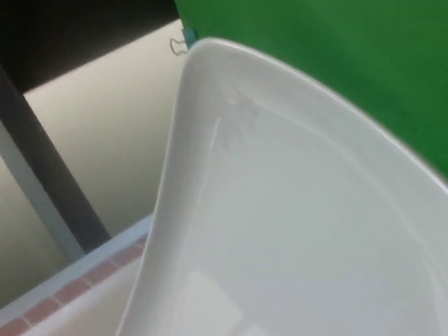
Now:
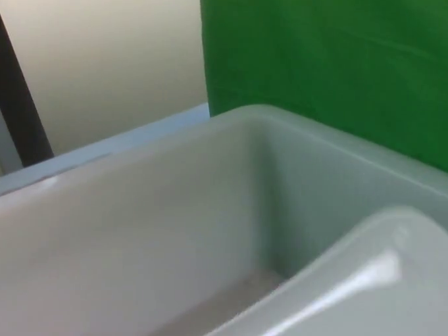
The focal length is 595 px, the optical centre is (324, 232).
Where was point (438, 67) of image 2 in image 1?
[411, 123]
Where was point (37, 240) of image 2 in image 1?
[102, 335]
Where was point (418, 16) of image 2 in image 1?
[384, 83]
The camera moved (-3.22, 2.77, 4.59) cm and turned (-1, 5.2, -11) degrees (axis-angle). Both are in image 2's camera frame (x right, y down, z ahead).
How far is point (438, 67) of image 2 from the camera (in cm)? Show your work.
In image 1: (411, 123)
Lens distortion: small
Corrected for the turn = (411, 123) rotated by (1, -5.2, 11) degrees = (377, 127)
Disparity in x = 377 − 438 = -61 px
Pixels from centre = 377 − 324 = 53 px
Depth = (focal length × move right − pixels from centre × move ahead) ÷ disparity = (595 × (-3.22) − 53 × 4.59) ÷ (-61) = (-1915.9 − 243.27) ÷ (-61) = -2159.17 ÷ (-61) = 35.4 cm
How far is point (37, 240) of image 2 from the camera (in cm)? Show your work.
In image 1: (102, 335)
Lens distortion: small
Corrected for the turn = (102, 335) rotated by (1, -5.2, 11) degrees = (24, 277)
Disparity in y = 277 − 240 = 37 px
Pixels from centre = 277 − 232 = 45 px
Depth = (focal length × move down − pixels from centre × move ahead) ÷ disparity = (595 × 2.77 − 45 × 4.59) ÷ 37 = (1648.15 − 206.55) ÷ 37 = 1441.6 ÷ 37 = 39.0 cm
